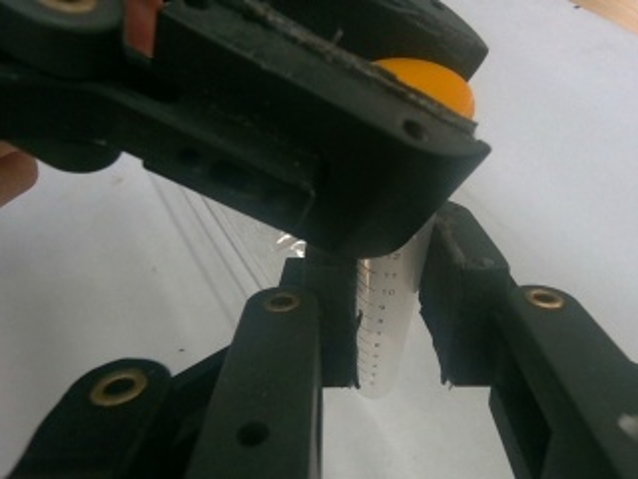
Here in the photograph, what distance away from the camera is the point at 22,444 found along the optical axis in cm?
17.3

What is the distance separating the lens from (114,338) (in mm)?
197

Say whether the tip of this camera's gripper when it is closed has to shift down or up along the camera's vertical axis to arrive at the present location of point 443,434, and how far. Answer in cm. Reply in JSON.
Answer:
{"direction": "down", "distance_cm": 6.9}

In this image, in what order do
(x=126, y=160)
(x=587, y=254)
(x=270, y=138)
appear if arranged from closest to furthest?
(x=270, y=138) < (x=587, y=254) < (x=126, y=160)

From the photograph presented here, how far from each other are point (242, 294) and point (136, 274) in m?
0.05

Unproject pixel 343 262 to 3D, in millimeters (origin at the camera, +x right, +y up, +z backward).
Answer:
(5, -4, -76)

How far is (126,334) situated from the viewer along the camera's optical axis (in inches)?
7.78

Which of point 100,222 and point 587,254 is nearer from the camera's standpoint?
point 587,254

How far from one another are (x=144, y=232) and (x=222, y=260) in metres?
0.05

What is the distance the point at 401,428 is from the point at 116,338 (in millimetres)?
128

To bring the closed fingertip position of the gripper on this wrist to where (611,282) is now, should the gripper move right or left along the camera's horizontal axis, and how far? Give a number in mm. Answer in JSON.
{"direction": "right", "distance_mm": 123}

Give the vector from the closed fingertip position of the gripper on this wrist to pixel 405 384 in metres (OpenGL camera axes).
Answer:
(0.017, -0.054, -0.066)

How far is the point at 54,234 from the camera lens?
23.2 cm

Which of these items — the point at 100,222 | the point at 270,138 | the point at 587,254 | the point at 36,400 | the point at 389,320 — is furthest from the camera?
the point at 100,222

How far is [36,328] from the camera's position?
0.660ft

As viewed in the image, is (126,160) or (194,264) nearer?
(194,264)

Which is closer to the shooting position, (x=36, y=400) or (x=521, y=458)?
(x=521, y=458)

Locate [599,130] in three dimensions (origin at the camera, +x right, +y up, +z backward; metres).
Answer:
(0.178, 0.069, -0.260)

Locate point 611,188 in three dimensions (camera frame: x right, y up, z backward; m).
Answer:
(0.166, 0.029, -0.232)

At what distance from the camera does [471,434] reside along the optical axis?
0.16m

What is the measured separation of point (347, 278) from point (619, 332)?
172mm

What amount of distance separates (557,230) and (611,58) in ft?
0.60

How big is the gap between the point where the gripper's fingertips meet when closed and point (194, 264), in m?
0.13

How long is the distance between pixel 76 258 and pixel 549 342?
22.3 cm

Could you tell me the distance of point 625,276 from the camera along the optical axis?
199mm

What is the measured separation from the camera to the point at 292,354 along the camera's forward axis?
6.1cm

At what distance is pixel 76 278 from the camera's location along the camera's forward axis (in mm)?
216
